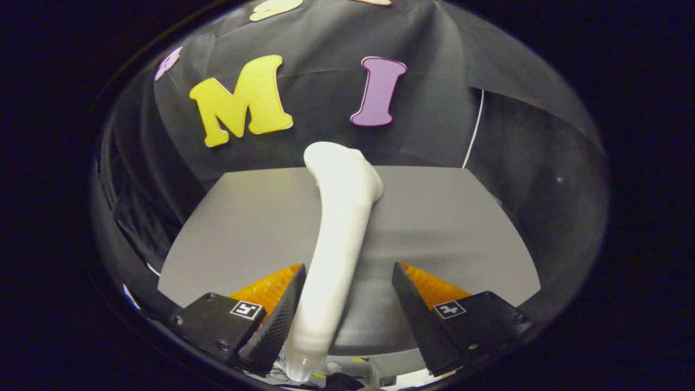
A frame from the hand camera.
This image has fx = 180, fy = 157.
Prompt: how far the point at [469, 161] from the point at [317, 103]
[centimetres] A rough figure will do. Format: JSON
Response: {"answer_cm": 60}

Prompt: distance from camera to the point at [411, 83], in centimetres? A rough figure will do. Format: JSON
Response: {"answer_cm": 43}

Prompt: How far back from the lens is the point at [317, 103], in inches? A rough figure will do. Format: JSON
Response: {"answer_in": 18}

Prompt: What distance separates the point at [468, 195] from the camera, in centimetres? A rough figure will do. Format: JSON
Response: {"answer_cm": 22}

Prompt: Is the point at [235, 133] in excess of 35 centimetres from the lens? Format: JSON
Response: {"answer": true}

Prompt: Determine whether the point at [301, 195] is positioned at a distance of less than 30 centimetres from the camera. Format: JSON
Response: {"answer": true}

